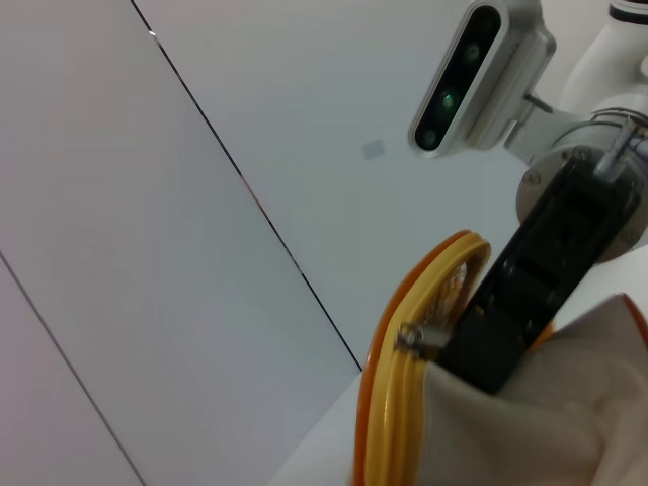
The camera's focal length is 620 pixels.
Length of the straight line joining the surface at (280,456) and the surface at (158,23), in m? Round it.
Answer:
~0.58 metres.
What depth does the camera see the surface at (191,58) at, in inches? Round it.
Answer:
~33 inches.
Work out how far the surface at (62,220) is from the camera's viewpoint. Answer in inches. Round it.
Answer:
~25 inches.
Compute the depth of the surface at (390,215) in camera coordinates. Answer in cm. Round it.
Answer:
~82 centimetres.
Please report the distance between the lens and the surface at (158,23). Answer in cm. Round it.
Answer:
~83 centimetres.
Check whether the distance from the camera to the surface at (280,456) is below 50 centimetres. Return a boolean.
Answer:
False
